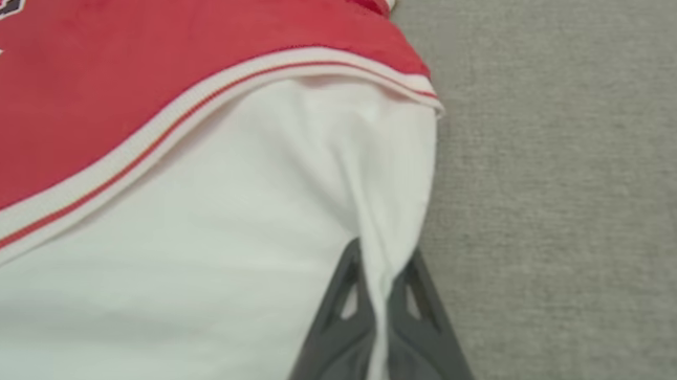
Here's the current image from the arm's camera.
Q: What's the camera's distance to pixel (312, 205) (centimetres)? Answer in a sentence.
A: The estimated depth of pixel (312, 205) from the camera is 12.6 cm.
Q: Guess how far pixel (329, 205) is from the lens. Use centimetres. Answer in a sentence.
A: Pixel (329, 205) lies at roughly 12.4 cm from the camera.
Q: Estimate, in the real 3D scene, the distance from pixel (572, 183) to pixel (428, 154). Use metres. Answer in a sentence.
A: The vector from pixel (572, 183) to pixel (428, 154) has a length of 0.043 m.
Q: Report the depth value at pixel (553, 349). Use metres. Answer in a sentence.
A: Looking through the camera, pixel (553, 349) is about 0.107 m away.
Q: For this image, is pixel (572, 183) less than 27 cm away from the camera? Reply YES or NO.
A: YES
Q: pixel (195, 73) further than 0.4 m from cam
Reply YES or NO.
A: NO
